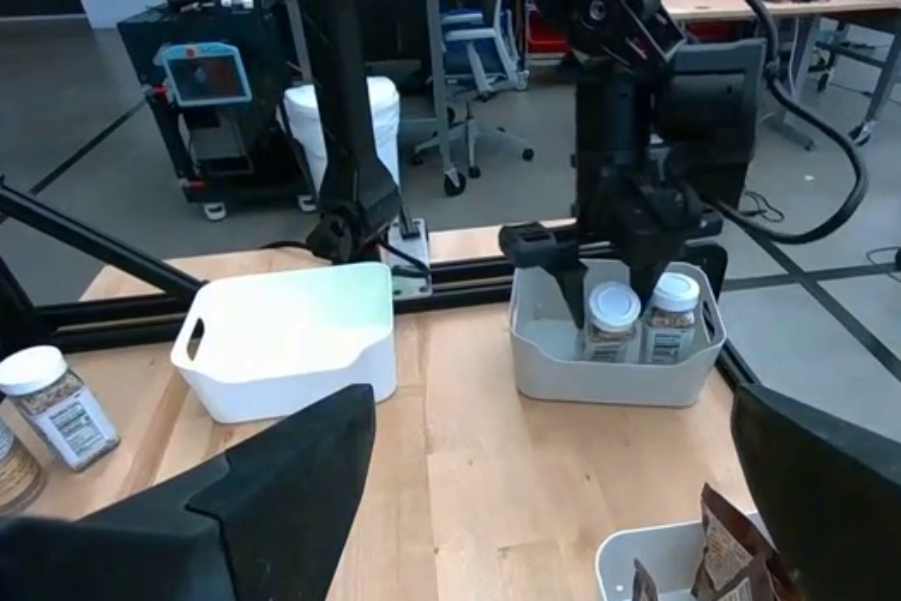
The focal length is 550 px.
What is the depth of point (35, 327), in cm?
59.0
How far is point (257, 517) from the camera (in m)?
0.065
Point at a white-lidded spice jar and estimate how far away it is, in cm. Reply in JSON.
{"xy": [50, 396], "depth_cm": 43.9}
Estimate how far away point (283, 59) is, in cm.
249.6
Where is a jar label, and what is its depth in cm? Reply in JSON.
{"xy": [74, 425], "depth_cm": 46.1}
